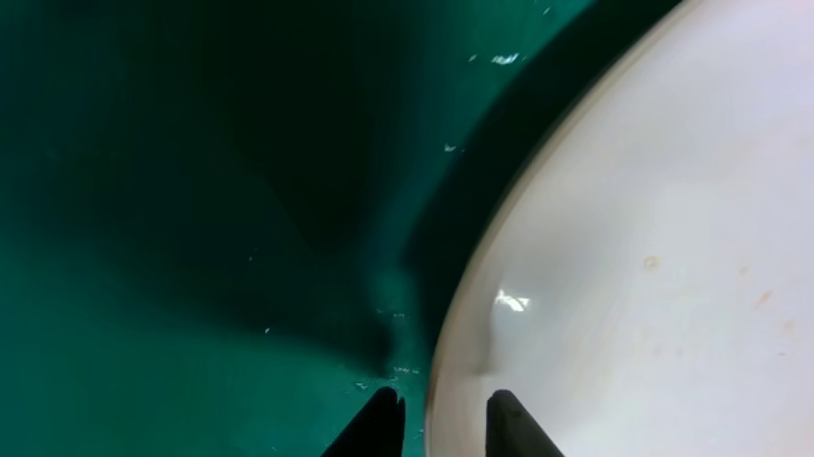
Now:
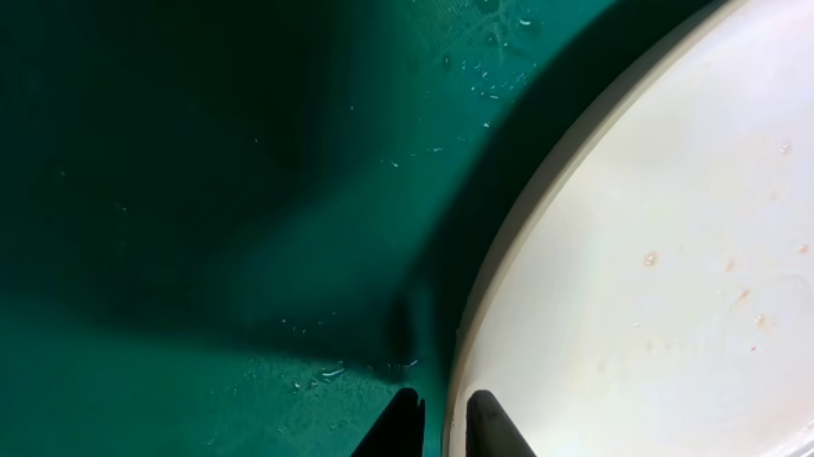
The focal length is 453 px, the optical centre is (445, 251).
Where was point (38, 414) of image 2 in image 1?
out of view
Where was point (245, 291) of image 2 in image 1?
[152, 237]
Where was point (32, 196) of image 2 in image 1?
out of view
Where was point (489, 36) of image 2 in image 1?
out of view
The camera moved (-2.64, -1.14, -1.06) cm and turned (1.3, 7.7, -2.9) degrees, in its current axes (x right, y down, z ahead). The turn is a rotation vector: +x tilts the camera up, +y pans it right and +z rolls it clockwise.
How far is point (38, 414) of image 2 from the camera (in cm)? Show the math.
Match in image 1: out of view, so can't triangulate
Depth ≈ 8.5 cm
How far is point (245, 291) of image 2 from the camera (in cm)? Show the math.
Match in image 1: (152, 237)
Lens distortion: small
With the camera's turn undone = (152, 237) rotated by (-1.3, -7.7, 2.9) degrees = (58, 228)
Disparity in x = 58 - 245 = -187 px
Pixels from centre = 58 - 445 = -387 px
Depth = (focal length · move right - pixels from centre · move ahead) / disparity = (453 · (-2.64) - (-387) · (-1.06)) / (-187) = (-1195.92 - 410.22) / (-187) = -1606.14 / (-187) = 8.6 cm
